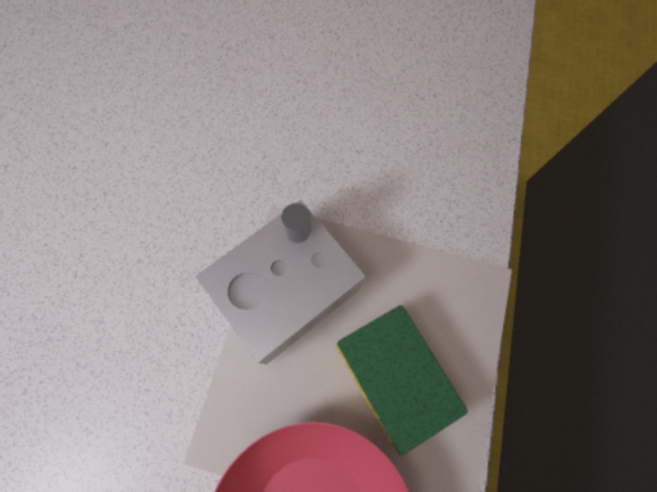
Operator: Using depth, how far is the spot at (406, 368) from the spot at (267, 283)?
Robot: around 14.8 cm
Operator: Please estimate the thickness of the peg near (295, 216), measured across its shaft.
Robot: around 2.5 cm
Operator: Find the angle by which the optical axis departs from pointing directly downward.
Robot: around 17°
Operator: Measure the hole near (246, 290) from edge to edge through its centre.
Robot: around 3.4 cm
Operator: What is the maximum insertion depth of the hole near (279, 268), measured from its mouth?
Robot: around 0.7 cm
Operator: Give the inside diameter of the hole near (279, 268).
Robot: around 1.5 cm
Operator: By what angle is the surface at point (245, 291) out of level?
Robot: around 0°
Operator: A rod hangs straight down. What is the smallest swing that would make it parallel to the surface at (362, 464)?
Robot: around 43°
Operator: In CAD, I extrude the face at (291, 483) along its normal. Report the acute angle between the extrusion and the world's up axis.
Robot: around 0°
